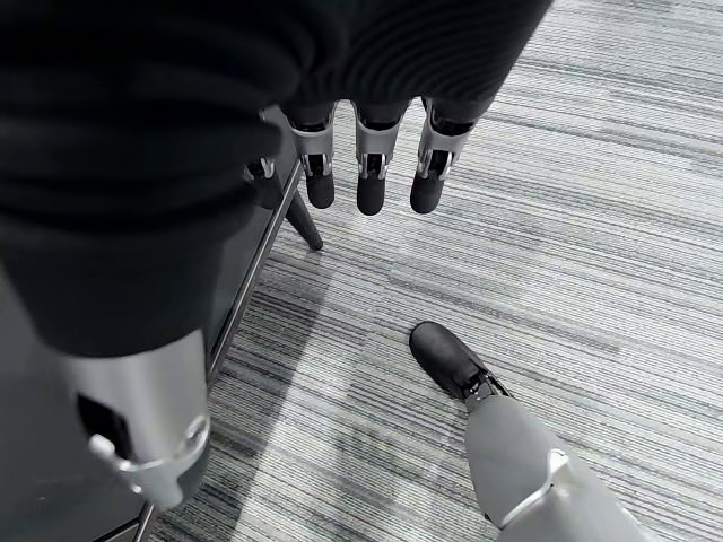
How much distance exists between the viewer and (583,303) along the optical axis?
1.723 ft

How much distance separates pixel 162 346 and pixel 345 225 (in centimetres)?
56.4

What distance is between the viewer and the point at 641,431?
47.5cm

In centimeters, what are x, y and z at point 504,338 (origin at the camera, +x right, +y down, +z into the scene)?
(23.7, 7.3, 52.9)

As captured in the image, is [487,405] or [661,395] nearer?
[487,405]

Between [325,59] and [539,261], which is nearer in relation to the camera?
[325,59]

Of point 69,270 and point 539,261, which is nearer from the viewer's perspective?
point 69,270

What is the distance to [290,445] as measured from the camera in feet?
1.74

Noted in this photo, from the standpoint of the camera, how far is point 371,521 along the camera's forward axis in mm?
495

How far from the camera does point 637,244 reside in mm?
536

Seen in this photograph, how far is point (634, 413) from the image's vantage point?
0.48 meters

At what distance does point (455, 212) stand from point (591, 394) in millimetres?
329

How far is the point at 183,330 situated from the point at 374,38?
0.06 m

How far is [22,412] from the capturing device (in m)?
0.18

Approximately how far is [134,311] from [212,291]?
0.053 feet

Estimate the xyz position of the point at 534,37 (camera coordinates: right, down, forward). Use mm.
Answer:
(348, -462, 651)

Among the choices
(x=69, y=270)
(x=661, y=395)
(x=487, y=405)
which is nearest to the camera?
(x=69, y=270)

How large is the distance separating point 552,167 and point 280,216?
475 millimetres

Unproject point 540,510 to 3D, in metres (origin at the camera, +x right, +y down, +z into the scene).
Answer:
(0.114, 0.129, 0.207)

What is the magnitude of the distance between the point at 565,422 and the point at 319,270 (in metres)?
0.42

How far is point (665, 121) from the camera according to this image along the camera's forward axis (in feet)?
1.88

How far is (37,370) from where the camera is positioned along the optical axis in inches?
7.07

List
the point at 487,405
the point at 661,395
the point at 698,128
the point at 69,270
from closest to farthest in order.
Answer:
the point at 69,270, the point at 487,405, the point at 661,395, the point at 698,128
